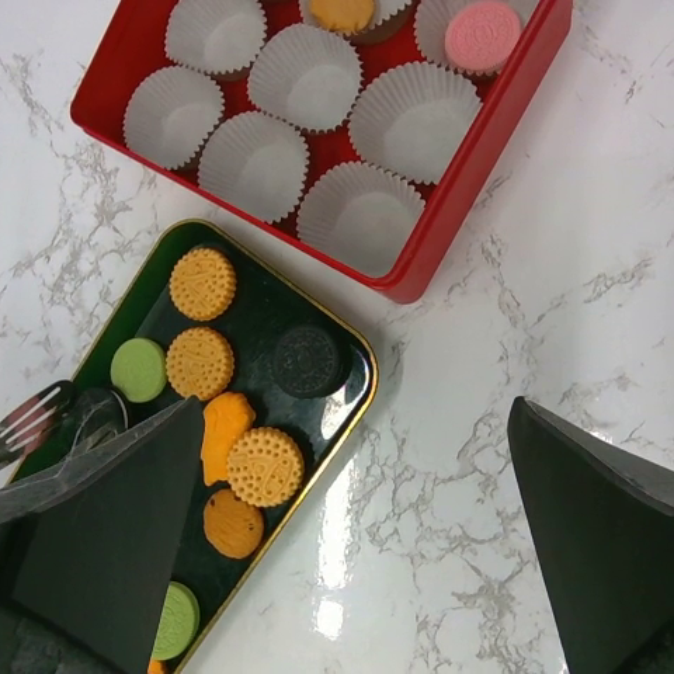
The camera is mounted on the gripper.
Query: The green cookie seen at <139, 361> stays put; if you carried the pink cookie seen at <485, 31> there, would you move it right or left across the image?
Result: left
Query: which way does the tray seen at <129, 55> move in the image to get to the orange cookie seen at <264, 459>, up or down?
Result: down
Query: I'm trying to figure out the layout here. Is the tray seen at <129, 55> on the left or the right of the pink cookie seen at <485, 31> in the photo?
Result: left
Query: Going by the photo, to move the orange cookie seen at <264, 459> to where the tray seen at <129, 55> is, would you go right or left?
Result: left
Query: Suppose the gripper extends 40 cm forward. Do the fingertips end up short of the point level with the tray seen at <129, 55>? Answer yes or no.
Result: no
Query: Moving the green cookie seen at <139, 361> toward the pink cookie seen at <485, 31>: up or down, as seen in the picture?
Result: up
